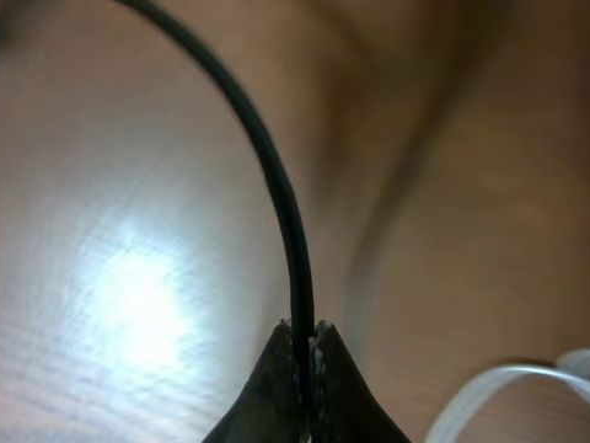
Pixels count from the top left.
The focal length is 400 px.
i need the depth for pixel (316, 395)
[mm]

64 mm.

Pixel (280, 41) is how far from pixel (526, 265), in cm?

15.0 cm.

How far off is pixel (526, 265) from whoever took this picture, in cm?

18.7 cm.

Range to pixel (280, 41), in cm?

15.5 cm.

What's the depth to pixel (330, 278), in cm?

18.0 cm.

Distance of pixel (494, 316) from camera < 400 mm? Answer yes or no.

Yes.

